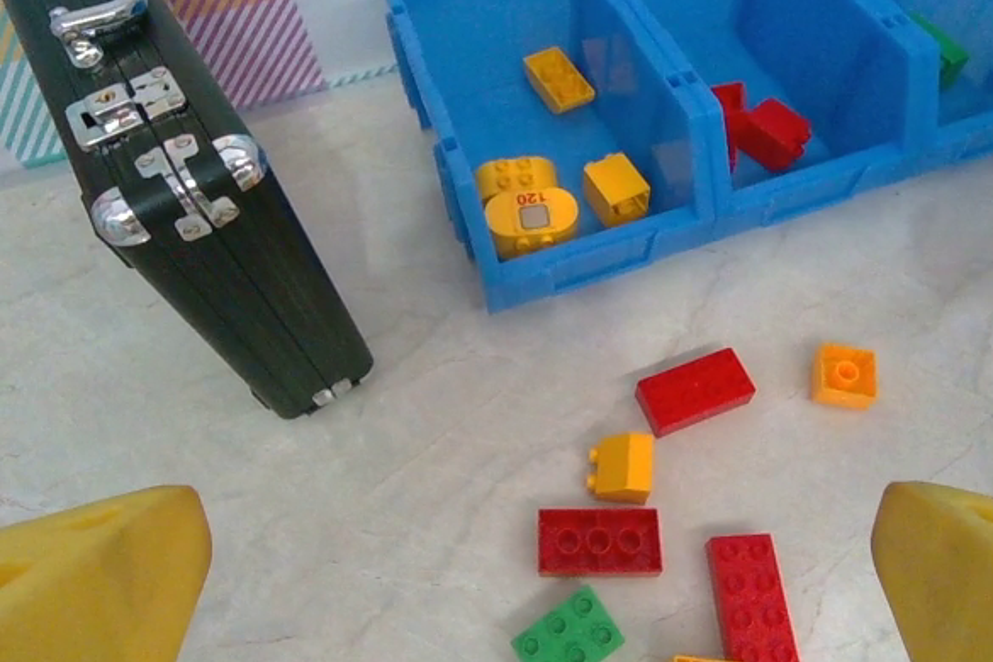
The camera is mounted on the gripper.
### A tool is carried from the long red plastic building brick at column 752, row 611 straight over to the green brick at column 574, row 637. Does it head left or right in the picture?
Left.

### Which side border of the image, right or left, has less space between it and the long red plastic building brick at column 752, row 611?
Right.

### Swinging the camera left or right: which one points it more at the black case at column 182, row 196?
Left.

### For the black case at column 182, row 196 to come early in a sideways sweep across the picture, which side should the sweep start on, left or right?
Left.

